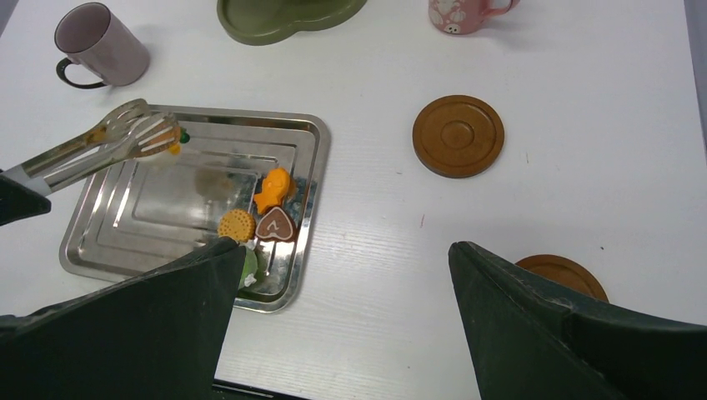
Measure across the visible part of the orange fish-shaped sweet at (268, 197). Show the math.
True size ~ 6.4 cm
Edges: (259, 214), (285, 170)
Apparent size = sqrt((285 - 259)**2 + (214 - 170)**2) = 51 px
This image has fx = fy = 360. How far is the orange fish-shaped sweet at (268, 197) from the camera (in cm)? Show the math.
Depth = focal length * true size / apparent size = 360 * 6.4 / 51 = 45.2 cm
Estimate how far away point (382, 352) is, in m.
0.39
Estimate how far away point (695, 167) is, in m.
0.39
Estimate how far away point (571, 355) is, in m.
0.07
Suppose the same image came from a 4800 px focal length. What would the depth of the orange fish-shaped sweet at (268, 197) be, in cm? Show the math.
Depth = focal length * true size / apparent size = 4800 * 6.4 / 51 = 602.4 cm
